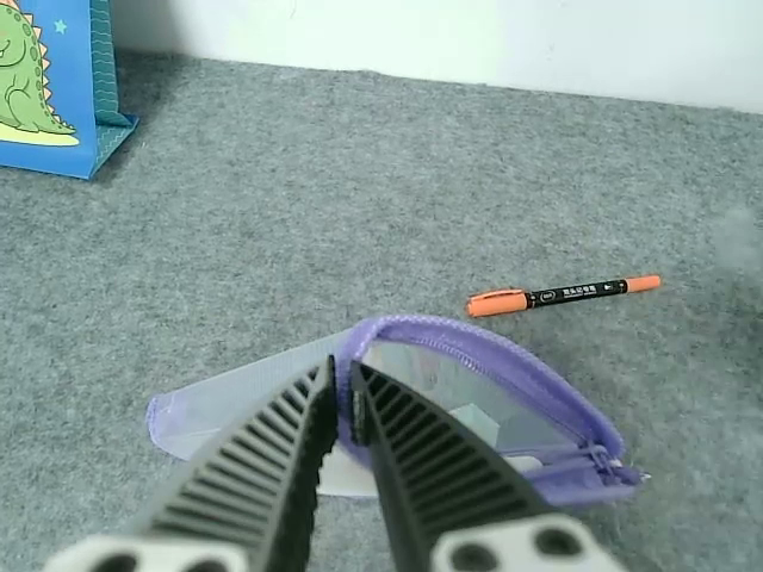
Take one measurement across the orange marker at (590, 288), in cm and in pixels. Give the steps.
Physical size ≈ 12.0 cm
Endpoints: (466, 307), (659, 279)
Size in pixels = √((659 − 466)² + (307 − 279)²) = 195 px
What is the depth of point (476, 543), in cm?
7.5
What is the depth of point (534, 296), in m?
0.308
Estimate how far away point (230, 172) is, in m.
0.328
